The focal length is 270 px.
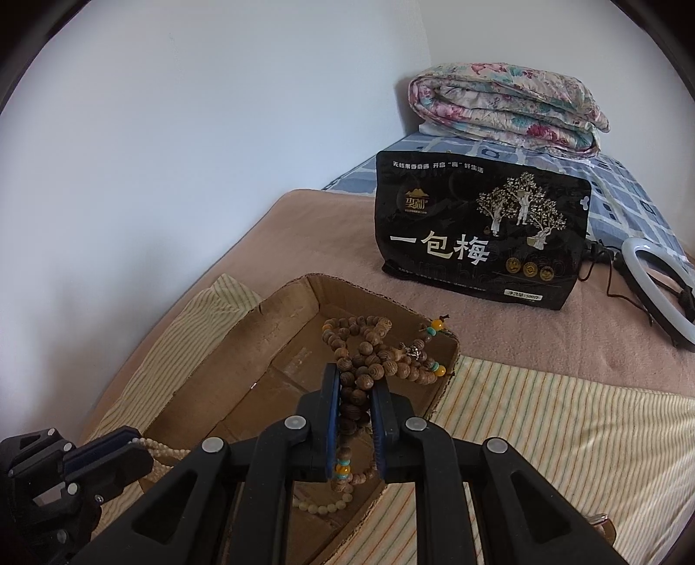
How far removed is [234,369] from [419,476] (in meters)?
0.213

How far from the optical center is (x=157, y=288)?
1.197 ft

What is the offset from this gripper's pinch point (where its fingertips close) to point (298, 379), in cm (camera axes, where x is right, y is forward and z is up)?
(-5.0, 11.5, -3.8)

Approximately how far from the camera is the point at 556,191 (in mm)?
183

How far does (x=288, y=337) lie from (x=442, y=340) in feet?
0.519

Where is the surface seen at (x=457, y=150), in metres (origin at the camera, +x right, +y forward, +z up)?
(0.337, 0.687, 0.471)

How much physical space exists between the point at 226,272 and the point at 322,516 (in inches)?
14.67

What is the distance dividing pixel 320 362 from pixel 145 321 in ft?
1.099

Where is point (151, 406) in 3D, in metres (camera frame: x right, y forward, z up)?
(-0.253, 0.253, -0.134)

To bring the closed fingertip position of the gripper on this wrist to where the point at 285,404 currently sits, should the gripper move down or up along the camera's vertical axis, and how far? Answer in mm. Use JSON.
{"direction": "down", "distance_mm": 59}

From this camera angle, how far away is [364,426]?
0.108 m

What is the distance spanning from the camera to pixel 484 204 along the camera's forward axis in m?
0.233

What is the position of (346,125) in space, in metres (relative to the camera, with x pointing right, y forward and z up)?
(-0.008, 0.615, 0.480)

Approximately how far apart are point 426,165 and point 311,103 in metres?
0.442

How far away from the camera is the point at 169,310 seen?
39.0 cm

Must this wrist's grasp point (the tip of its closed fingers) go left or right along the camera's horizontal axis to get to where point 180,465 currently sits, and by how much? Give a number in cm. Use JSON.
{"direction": "left", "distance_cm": 4.8}

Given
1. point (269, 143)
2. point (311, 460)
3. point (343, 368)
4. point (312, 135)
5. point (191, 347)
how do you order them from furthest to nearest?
point (312, 135)
point (269, 143)
point (191, 347)
point (343, 368)
point (311, 460)

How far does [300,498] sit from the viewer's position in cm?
16.8

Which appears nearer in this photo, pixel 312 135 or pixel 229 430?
pixel 229 430

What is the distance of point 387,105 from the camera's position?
73.7 centimetres

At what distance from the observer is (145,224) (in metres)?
0.313

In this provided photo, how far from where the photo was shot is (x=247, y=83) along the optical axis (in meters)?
0.350

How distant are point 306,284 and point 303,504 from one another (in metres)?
0.203

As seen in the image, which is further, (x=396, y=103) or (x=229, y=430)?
(x=396, y=103)

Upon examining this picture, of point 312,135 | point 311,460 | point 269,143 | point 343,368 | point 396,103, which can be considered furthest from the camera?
point 396,103

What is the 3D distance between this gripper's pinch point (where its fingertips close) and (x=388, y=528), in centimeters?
13.8

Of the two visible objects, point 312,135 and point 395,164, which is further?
point 312,135
